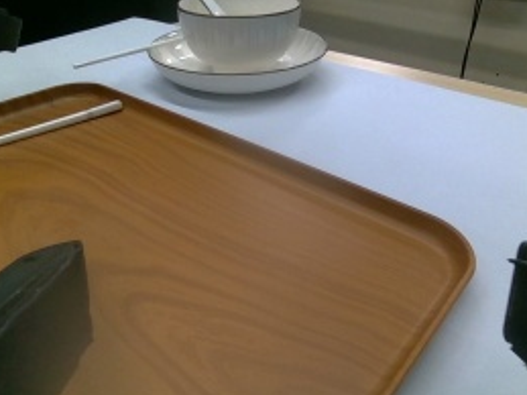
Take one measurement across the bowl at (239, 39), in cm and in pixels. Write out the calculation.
Real span ≈ 10.3 cm
Edges: (182, 29), (298, 29)
Span in the image = 298 - 182 = 116 px
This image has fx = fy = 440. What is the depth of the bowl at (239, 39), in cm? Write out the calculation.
Depth = focal length × real span / span in the image = 440 × 10.3 / 116 = 39.1 cm
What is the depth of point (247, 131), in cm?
35.5
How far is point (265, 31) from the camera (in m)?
0.375
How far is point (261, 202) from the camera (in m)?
0.271
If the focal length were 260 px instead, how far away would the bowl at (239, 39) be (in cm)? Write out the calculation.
Depth = focal length × real span / span in the image = 260 × 10.3 / 116 = 23.1 cm
